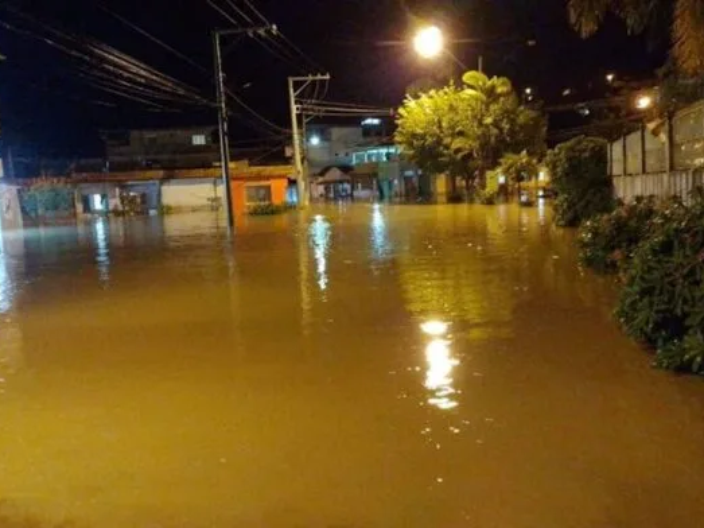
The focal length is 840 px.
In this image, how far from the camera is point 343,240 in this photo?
2381 cm

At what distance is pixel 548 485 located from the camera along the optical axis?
4871 millimetres

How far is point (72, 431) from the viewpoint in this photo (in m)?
6.12

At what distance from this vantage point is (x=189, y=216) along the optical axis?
167ft

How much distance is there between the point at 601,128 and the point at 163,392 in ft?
154

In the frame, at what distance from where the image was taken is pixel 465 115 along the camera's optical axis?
4806 cm

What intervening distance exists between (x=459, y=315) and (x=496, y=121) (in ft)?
128

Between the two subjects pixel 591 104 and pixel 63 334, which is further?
pixel 591 104

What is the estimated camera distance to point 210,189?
6405cm

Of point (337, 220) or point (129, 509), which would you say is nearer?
point (129, 509)

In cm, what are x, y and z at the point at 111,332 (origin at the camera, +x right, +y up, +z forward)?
(-294, -83, 1021)

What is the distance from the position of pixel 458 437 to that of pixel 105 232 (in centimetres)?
3107

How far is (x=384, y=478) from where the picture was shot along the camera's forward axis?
16.5 feet

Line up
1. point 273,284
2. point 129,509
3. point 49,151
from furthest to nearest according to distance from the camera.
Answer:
point 49,151 → point 273,284 → point 129,509

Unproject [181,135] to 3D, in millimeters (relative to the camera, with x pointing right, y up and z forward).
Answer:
(-14424, 10844, 70705)

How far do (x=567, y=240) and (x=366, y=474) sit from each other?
1623 centimetres

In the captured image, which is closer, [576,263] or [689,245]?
[689,245]

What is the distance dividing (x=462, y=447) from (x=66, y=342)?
571 centimetres

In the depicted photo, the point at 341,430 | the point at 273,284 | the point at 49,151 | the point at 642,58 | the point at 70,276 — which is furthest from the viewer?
the point at 49,151

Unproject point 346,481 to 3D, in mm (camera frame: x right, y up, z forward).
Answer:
(-33, -1293, 5013)

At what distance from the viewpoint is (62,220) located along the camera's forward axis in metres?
53.0

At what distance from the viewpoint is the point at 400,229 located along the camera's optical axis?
2744cm

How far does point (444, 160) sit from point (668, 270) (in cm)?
4296
